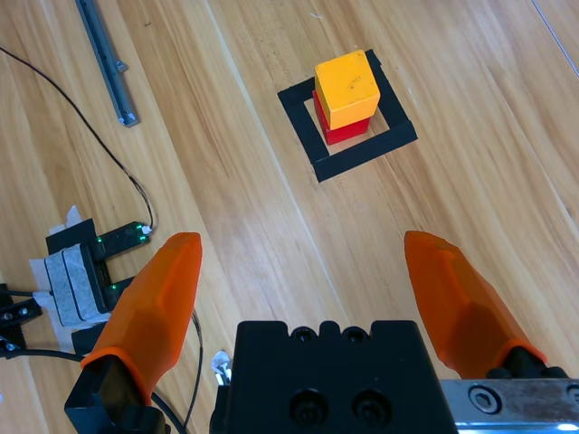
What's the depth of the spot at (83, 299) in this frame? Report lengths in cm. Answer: 33.8
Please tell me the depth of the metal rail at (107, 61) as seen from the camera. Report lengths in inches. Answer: 14.5
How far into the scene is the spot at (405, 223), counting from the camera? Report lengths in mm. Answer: 329
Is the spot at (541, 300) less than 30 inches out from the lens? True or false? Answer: true
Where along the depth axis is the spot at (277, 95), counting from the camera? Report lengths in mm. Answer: 357
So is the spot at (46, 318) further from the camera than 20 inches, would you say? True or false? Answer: false
